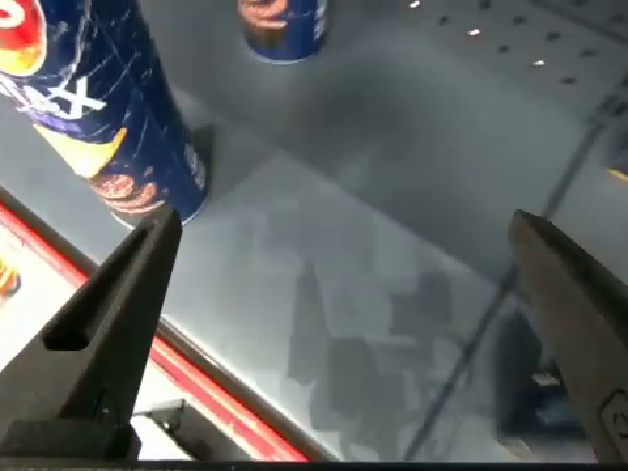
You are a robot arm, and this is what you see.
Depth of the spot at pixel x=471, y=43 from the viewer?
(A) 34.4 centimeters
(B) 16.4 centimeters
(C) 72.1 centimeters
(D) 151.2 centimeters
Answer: (A)
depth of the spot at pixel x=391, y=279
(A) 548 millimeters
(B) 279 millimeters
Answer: (B)
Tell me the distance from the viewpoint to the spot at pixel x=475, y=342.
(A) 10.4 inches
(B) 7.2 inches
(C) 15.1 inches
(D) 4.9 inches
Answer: (A)
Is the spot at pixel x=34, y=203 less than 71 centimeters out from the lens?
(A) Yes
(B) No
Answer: (A)
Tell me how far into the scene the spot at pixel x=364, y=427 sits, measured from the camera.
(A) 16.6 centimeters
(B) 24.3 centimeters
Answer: (B)
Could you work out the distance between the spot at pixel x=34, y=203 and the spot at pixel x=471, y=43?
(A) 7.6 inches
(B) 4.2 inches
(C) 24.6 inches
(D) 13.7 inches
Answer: (D)
